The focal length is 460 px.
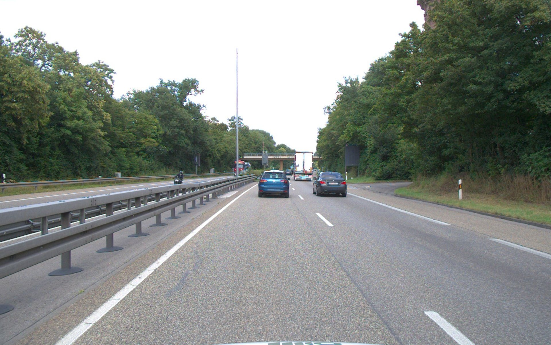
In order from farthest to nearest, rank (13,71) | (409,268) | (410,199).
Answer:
(13,71), (410,199), (409,268)

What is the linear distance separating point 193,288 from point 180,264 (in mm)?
1547

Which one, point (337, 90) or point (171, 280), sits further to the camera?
point (337, 90)

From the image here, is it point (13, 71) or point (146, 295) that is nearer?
point (146, 295)

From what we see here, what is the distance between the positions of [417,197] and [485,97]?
6759 millimetres

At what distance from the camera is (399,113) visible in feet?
118

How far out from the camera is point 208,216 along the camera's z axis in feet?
49.8

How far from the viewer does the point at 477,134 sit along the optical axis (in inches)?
1073

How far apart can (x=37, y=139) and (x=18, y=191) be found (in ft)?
25.8

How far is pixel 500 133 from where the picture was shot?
2477 cm

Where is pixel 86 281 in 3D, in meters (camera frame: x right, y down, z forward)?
(-2.69, 1.48, 6.45)

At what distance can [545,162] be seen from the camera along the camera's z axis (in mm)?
19983

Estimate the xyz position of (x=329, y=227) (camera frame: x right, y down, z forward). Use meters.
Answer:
(1.35, 1.50, 12.58)

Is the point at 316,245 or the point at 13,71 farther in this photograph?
the point at 13,71

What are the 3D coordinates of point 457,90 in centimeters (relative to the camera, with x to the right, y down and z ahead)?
(1009, -426, 2632)

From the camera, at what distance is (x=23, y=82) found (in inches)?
1280

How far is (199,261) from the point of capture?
7828 millimetres

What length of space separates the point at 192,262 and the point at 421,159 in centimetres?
3272

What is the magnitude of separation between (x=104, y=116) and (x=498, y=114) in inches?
1574

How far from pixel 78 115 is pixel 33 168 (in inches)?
236

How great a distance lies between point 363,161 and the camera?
62756mm

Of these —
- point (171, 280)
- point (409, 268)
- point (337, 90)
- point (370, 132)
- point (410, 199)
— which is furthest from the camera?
point (337, 90)

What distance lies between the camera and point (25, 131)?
3527 cm
